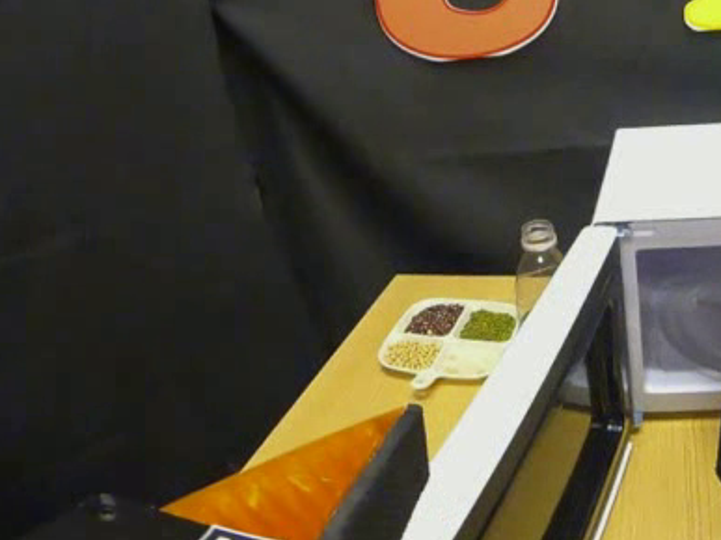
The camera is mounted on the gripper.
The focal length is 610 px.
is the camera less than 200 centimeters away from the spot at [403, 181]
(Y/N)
Y
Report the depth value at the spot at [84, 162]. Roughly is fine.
About 0.83 meters.
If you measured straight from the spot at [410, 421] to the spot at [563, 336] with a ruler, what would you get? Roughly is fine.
Looks like 0.19 meters.
